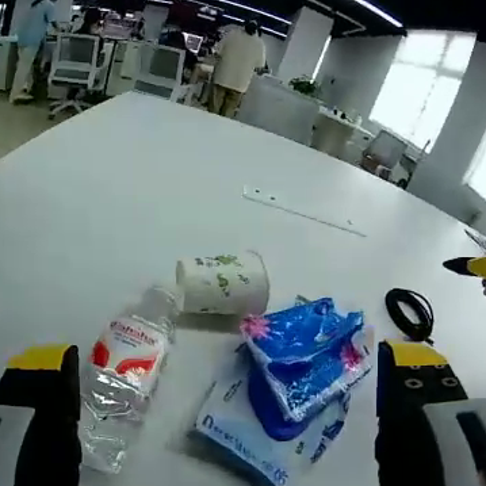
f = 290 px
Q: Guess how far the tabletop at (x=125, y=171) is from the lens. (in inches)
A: 18.7 in
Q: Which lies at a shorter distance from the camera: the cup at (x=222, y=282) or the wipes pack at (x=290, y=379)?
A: The wipes pack
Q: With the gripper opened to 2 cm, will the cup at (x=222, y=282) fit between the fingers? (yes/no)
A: No
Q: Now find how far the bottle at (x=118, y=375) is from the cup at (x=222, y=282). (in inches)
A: 5.2 in
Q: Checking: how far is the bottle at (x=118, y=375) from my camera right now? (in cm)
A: 15.5 cm
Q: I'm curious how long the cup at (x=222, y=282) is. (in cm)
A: 8.7 cm
